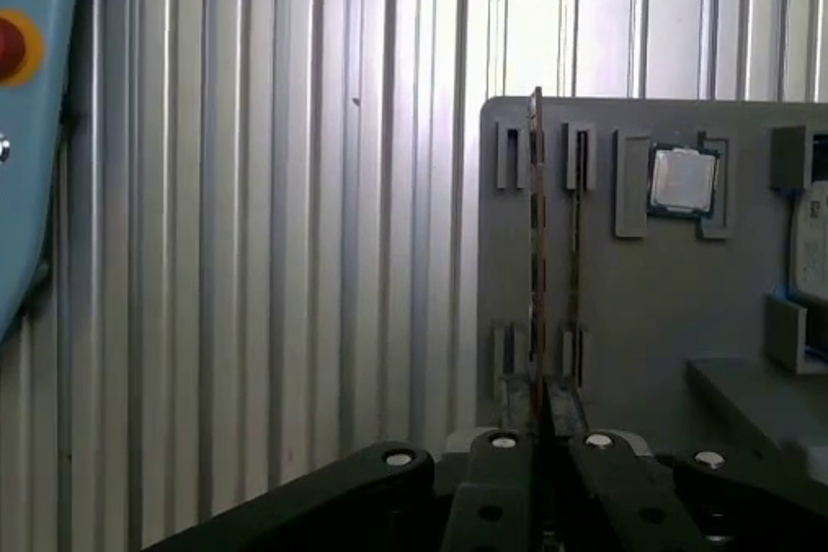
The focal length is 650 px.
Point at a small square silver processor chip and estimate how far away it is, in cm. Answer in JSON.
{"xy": [683, 170], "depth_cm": 34.1}
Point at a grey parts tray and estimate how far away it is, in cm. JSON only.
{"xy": [673, 289], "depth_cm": 35.6}
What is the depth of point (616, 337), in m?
0.357
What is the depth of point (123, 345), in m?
0.358
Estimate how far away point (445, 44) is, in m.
0.354
